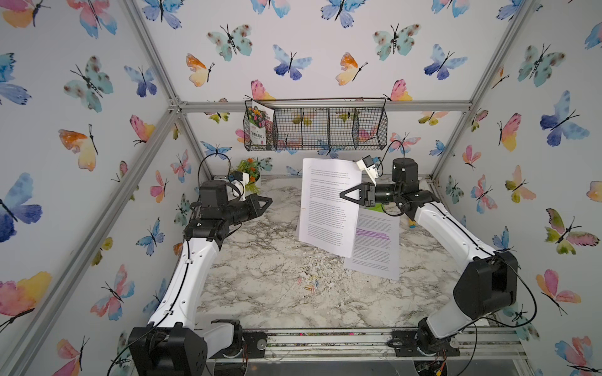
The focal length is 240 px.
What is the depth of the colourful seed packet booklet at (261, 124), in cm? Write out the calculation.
Real size ≈ 15.5 cm
Edges: (261, 103), (261, 145)
Size in pixels = 145 - 103 = 42 px
Depth = focal length × real size / size in pixels = 240 × 15.5 / 42 = 88.6 cm
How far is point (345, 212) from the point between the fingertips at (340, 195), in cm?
5.5
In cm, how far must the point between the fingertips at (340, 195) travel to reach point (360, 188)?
6.7
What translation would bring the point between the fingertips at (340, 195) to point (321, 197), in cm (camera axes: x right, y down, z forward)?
-5.6, 0.5, 5.2
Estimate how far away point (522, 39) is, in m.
0.753
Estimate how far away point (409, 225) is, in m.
1.041
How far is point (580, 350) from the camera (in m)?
0.583
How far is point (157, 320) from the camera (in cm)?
39.8
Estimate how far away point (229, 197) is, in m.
1.157
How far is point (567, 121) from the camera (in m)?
0.608
